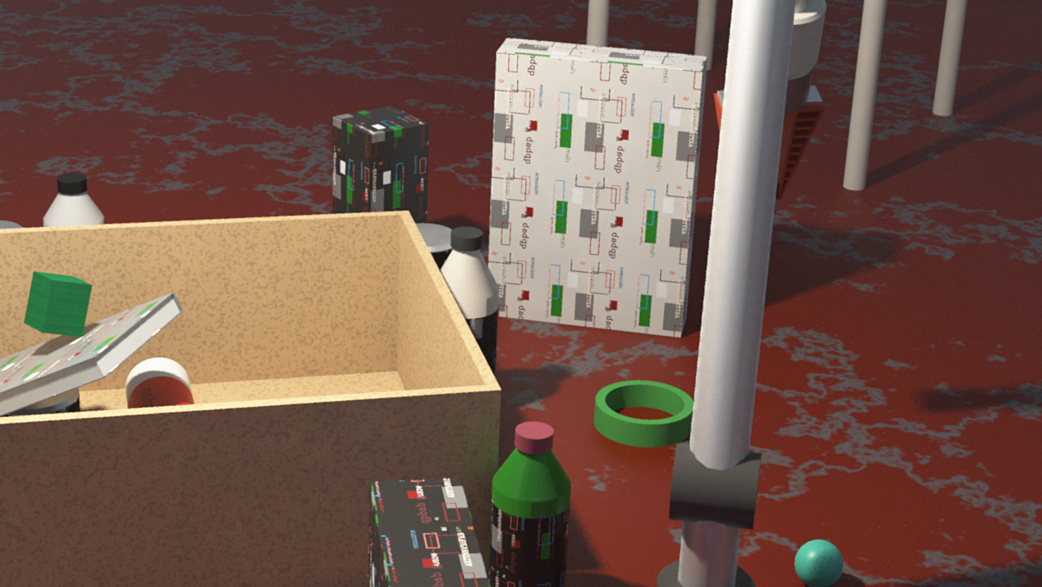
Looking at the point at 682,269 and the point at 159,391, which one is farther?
the point at 682,269

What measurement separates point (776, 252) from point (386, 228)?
59.7 cm

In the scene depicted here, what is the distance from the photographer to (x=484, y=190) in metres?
2.450

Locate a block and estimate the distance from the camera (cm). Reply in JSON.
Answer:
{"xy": [57, 304], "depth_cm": 169.0}

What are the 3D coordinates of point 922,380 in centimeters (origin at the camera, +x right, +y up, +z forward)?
(41.0, -8.8, 198.8)

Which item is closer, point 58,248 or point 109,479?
point 109,479

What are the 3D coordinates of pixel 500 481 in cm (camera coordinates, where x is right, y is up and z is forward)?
(-1.6, -14.7, 152.4)

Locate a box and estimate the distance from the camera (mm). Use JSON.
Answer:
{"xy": [595, 184], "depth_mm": 2011}

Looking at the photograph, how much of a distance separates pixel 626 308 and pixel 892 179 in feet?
2.105

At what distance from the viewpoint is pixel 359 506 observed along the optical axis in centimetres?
155.0

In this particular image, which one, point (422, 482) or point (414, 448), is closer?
point (422, 482)

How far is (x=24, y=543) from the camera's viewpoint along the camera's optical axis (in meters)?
1.493

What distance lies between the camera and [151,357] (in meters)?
1.880

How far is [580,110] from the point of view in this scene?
6.508 feet

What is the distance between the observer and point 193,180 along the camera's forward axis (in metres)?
2.438

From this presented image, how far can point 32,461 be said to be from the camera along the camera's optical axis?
1468mm

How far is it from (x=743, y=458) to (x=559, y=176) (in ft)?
1.940

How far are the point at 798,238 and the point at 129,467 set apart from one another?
1.082 meters

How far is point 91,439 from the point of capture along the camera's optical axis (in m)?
1.472
